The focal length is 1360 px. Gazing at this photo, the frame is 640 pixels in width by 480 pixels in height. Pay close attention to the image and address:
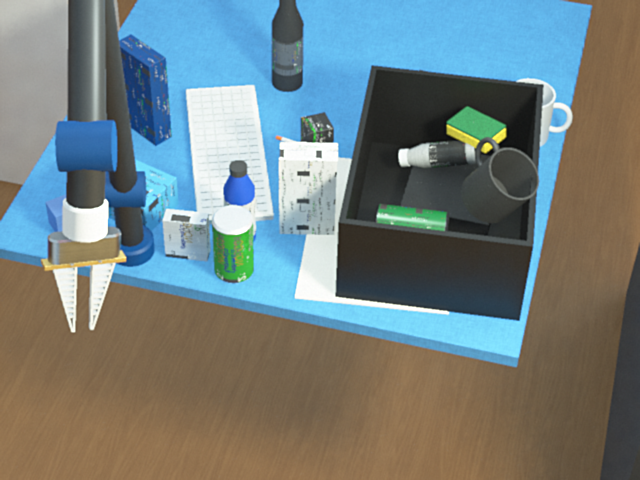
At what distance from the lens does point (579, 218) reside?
3.548 m

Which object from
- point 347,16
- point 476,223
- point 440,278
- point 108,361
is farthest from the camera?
point 108,361

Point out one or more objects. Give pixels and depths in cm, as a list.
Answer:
- sponge [475, 128]: 231.6 cm
- bottle [438, 155]: 234.5 cm

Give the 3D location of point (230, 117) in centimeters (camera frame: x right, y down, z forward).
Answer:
(-16.5, -22.6, 250.8)

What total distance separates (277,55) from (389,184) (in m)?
0.345

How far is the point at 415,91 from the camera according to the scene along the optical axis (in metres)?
2.387

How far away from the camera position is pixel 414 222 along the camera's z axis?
88.52 inches

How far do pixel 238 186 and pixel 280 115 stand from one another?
1.213 feet

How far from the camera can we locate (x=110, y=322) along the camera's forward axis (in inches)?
128.35

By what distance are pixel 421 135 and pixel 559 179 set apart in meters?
1.284

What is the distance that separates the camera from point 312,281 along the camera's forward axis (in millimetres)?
2238

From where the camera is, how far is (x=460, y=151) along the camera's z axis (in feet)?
7.653

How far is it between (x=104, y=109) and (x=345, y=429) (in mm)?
1612

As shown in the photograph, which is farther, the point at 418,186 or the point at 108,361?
the point at 108,361

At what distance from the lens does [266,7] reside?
9.133ft

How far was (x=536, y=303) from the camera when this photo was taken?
3332 mm

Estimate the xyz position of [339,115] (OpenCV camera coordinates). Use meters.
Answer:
(0.036, -0.233, 2.545)

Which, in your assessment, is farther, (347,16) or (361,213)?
(347,16)
